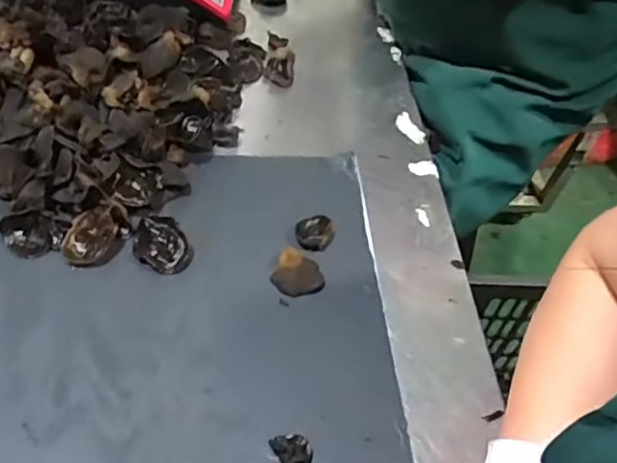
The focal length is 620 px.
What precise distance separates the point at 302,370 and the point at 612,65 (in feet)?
1.781

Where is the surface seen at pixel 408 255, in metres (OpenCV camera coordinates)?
(0.087, 0.020, 0.535)

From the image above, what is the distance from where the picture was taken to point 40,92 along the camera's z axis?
0.554 m

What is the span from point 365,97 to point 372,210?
19.7cm

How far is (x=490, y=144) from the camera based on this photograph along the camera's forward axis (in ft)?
2.225

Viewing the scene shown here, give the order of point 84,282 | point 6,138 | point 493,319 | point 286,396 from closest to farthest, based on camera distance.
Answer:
point 286,396 < point 84,282 < point 6,138 < point 493,319

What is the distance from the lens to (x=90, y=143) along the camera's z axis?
0.546 m

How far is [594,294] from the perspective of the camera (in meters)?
0.360

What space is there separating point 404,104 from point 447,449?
1.280ft

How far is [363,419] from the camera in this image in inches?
16.92

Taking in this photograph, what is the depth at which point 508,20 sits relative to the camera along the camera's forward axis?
0.683 meters

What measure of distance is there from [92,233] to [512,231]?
57.88 inches

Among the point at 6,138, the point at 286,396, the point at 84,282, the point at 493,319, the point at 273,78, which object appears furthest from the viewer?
the point at 493,319

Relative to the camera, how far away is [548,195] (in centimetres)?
178.0

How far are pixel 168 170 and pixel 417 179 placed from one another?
23.8cm

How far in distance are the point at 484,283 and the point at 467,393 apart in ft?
1.243

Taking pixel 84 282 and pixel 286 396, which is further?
pixel 84 282

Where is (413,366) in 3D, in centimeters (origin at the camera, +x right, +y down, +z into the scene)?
(7.8, 10.1, 46.3)

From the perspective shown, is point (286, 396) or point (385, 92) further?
point (385, 92)

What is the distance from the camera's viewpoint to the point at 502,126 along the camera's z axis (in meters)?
0.679

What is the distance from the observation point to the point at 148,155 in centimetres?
55.3

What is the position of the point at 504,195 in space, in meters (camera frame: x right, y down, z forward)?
(0.232, -0.043, 0.729)

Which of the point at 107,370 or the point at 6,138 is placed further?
the point at 6,138
